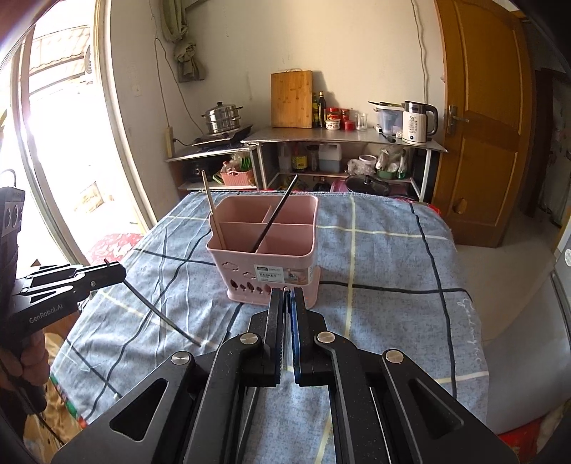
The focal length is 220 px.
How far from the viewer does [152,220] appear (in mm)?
1443

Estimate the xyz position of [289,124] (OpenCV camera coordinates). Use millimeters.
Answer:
(39, -838, 1437)

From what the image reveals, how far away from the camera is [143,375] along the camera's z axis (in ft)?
0.77

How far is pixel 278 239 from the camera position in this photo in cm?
30.4

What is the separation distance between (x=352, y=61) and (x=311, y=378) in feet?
5.54

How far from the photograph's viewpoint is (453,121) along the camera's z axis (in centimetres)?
84.0

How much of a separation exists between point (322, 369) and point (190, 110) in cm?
195.6

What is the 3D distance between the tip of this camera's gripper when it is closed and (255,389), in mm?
183

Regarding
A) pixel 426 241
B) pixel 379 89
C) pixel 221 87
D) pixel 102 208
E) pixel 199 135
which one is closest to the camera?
pixel 426 241

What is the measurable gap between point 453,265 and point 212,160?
61.70 inches

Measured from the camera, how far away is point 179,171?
1534 millimetres

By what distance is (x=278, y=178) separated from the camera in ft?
5.31

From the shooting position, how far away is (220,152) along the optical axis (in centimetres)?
125.5

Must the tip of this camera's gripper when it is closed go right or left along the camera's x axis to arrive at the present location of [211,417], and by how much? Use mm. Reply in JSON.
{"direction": "left", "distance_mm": 20}

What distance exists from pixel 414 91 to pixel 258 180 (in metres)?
1.29

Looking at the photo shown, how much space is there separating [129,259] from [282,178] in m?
1.36

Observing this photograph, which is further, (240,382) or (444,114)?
(444,114)

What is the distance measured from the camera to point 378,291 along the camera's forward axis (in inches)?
12.71

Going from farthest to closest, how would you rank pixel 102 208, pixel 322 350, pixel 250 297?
pixel 102 208 > pixel 250 297 > pixel 322 350

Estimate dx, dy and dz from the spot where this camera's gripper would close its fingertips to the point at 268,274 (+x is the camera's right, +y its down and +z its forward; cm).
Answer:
(-2.2, 1.0, 16.2)

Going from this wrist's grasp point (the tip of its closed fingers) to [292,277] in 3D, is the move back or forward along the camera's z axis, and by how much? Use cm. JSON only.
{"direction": "forward", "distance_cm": 15.6}

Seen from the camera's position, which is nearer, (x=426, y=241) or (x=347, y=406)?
(x=347, y=406)

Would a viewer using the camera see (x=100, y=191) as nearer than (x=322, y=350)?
No

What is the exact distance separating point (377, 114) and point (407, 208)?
3.383 ft

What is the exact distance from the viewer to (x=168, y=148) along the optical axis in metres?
1.36

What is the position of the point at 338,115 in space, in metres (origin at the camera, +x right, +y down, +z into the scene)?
(0.377, -0.855, 1.302)

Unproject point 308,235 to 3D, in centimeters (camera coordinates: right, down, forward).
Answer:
(3.2, -0.6, 28.9)
